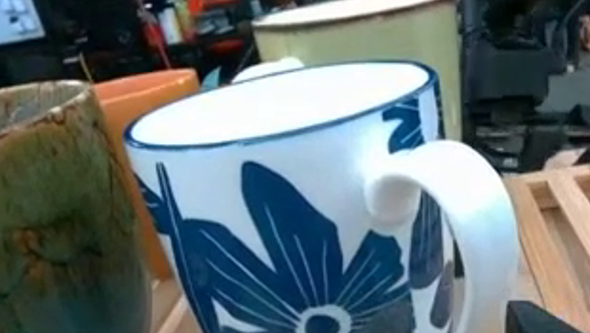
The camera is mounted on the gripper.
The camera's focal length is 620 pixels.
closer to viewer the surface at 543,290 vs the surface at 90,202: the surface at 90,202
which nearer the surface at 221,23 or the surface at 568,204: the surface at 568,204
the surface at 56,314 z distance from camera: 20 cm
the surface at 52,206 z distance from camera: 20 cm
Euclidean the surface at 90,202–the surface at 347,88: 9 cm
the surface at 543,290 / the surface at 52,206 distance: 19 cm
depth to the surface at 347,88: 19 cm
